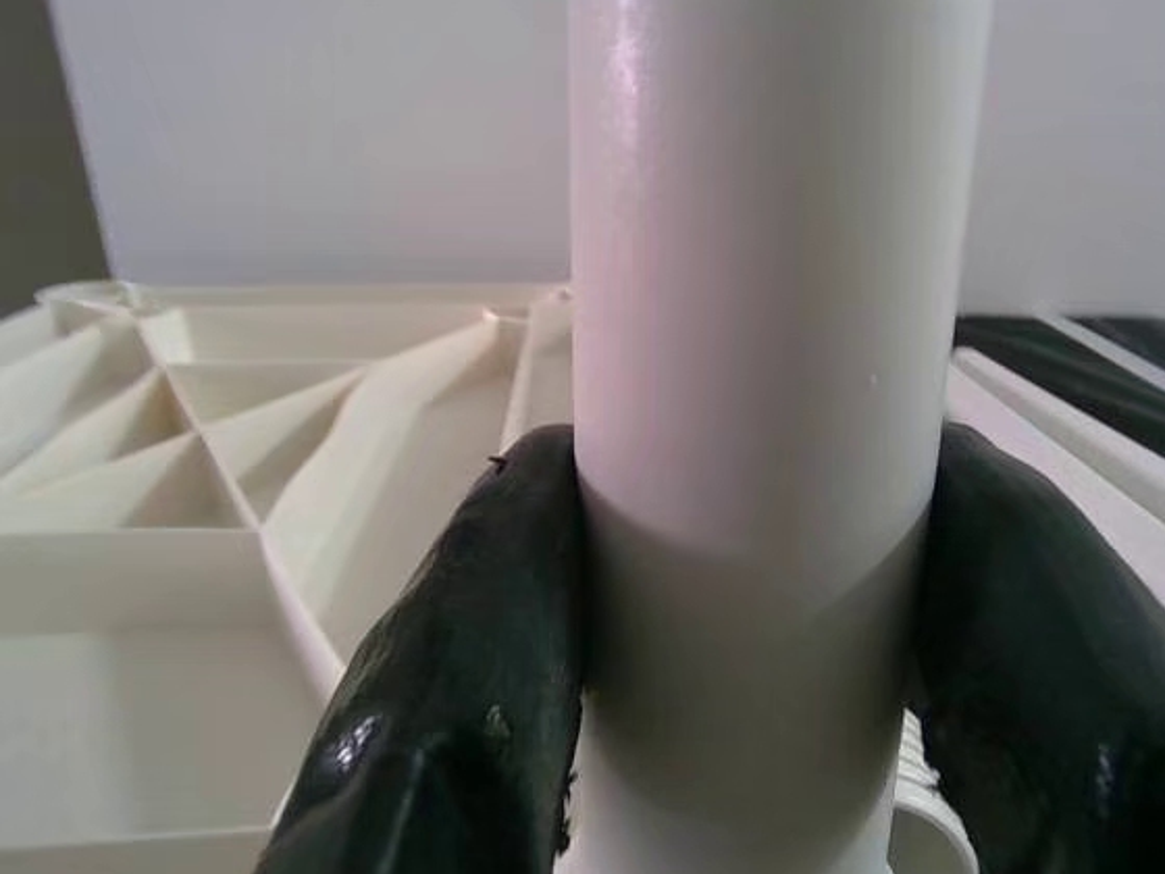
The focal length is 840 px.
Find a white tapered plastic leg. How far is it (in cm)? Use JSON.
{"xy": [779, 55], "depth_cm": 6.0}
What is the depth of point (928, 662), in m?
0.07
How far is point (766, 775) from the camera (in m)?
0.08
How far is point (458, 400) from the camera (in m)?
0.36
